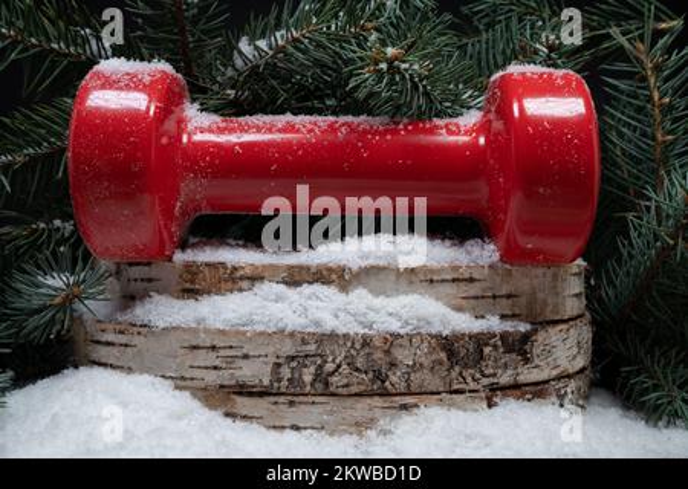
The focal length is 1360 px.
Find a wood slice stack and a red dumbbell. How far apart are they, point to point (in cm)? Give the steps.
Wood slice stack: at (361, 359), depth ≈ 45.5 cm
Red dumbbell: at (335, 158), depth ≈ 46.6 cm
Gap across the image ≈ 6.9 cm
Depth gap = 46.6 - 45.5 = 1.1 cm
Total distance = sqrt(gap across the image^2 + depth gap^2) = sqrt(6.9^2 + 1.1^2) = 7.0 cm
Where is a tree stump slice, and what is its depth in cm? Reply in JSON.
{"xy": [341, 358], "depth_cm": 45.6}
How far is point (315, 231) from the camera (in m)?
0.486
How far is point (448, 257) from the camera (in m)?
0.467
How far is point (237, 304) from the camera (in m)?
0.460
